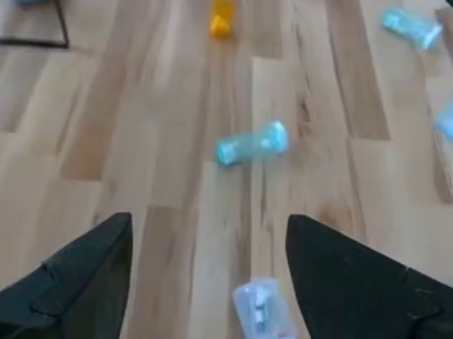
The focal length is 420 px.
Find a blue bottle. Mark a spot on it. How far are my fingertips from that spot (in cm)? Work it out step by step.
Where the fingertips would meet: pixel (218, 235), depth ≈ 11.0 cm
Blue bottle: pixel (244, 147), depth ≈ 37.5 cm
Forward = object depth - fingertip depth = 37.5 - 11.0 = 26.5 cm
Right of the fingertips ≈ 4.8 cm
Down from the fingertips ≈ -3.2 cm
Distance = √(forward² + right² + down²) = √(26.5² + 4.8² + (-3.2)²) = 27.1 cm
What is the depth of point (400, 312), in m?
0.06
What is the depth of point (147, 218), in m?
0.35
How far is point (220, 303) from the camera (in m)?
0.31
